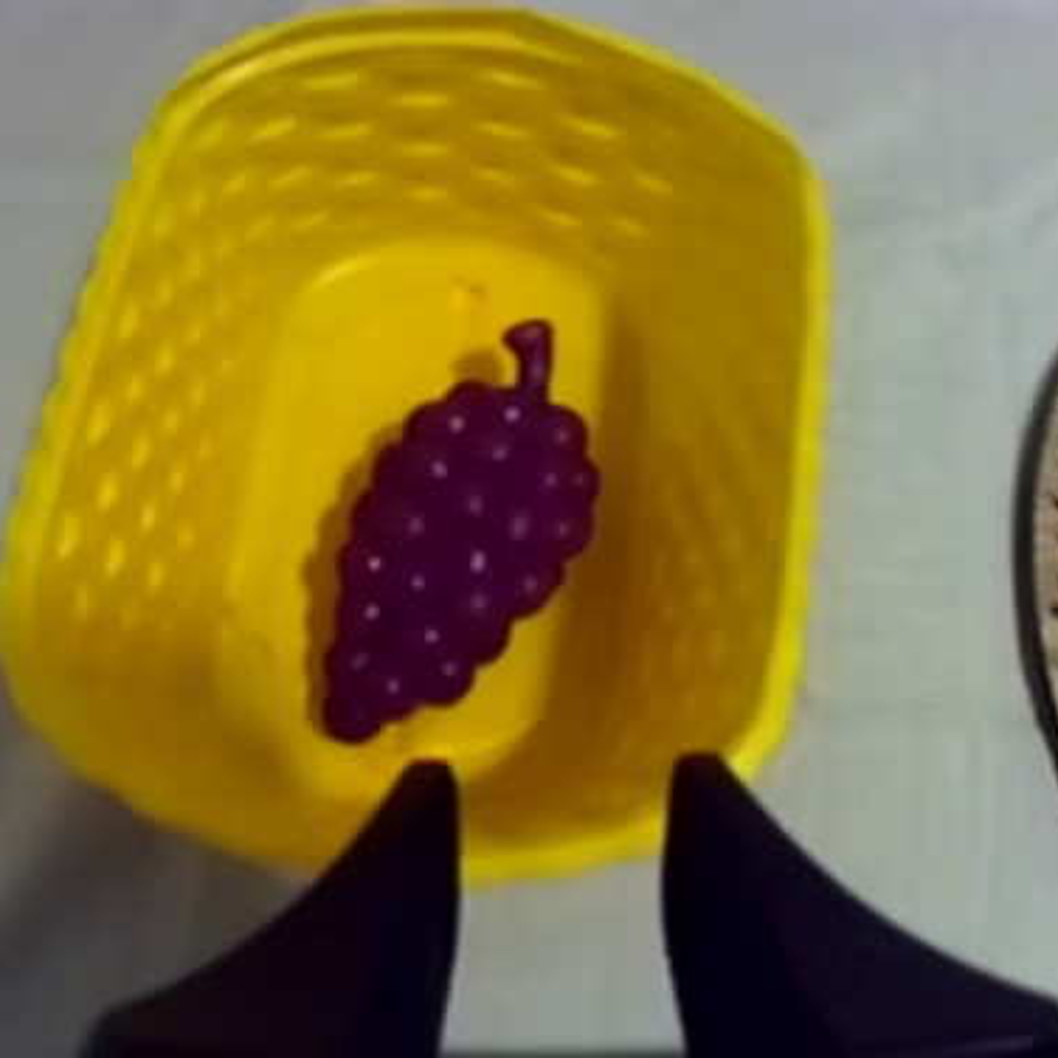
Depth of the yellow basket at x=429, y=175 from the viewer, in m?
0.355m
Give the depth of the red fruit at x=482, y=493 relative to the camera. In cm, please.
33.2cm
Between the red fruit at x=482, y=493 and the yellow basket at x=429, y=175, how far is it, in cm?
11.4cm
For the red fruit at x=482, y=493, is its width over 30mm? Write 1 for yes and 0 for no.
1
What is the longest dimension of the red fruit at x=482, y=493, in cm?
12.1cm
